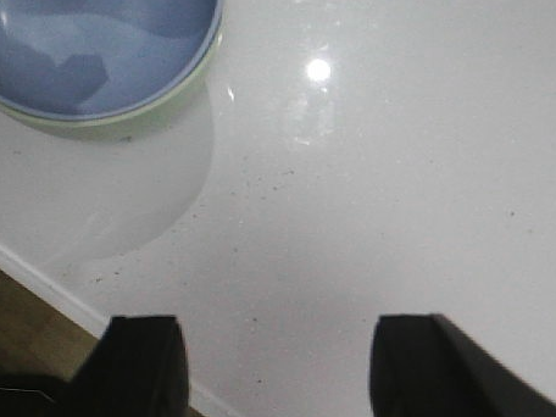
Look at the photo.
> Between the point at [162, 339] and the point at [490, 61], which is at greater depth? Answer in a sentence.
For the point at [162, 339] versus the point at [490, 61], the deeper object is the point at [490, 61].
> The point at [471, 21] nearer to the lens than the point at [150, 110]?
no
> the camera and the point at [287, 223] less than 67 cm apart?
yes
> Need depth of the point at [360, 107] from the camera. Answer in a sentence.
The point at [360, 107] sits 34.2 cm from the camera.
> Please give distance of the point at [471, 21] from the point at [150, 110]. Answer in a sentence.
The point at [471, 21] and the point at [150, 110] are 20.6 cm apart.
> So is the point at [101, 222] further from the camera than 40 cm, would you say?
no
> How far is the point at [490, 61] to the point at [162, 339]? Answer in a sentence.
The vector from the point at [490, 61] to the point at [162, 339] has a length of 31.3 cm.
